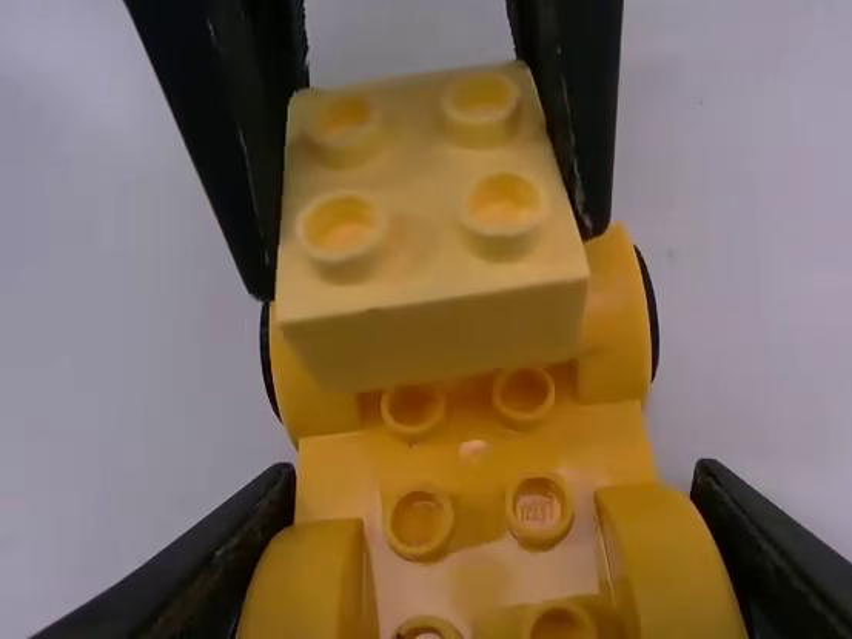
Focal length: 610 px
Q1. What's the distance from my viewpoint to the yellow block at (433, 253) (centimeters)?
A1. 6.6

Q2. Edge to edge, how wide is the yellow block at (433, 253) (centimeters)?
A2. 3.3

